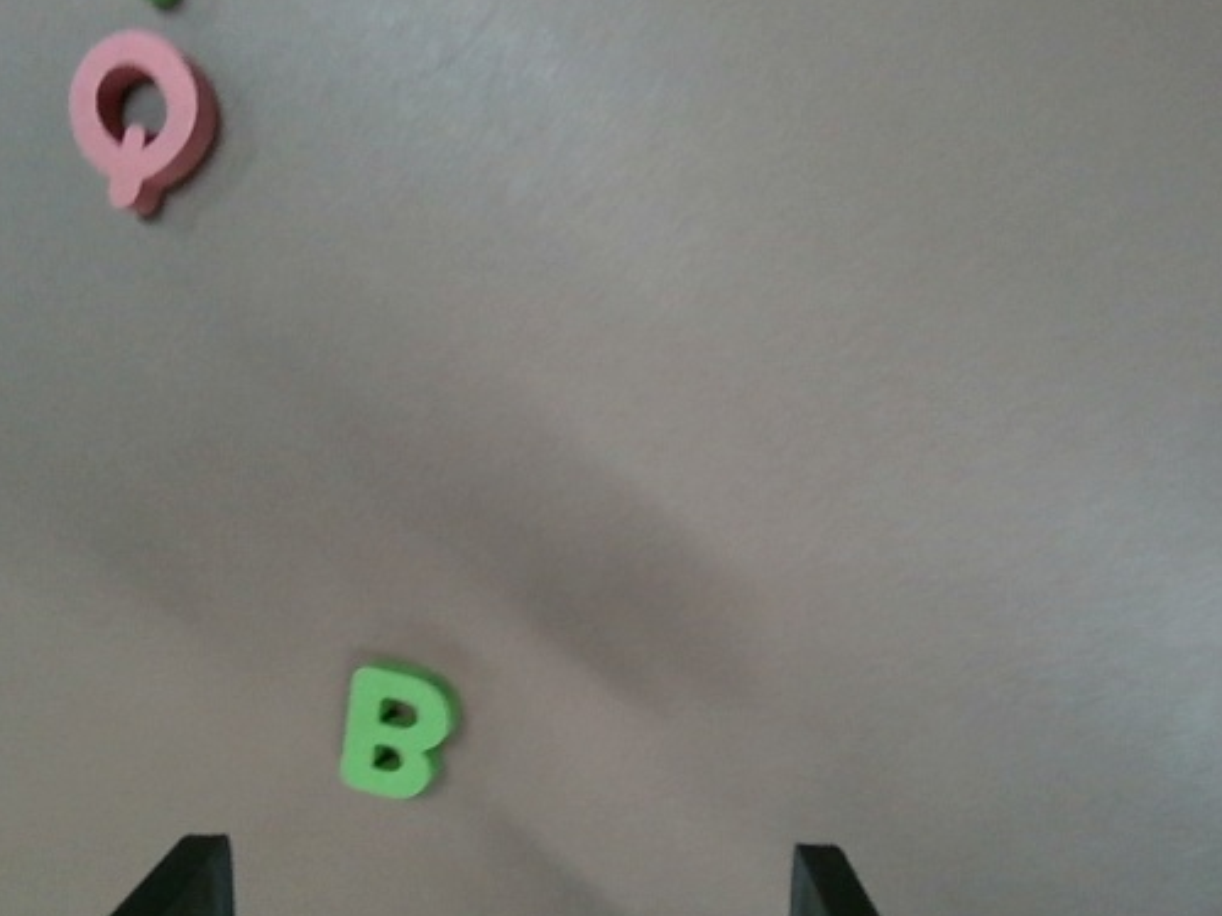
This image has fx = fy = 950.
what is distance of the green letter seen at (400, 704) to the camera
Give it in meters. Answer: around 0.231 m
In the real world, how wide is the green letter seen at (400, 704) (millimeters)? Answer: around 25 mm
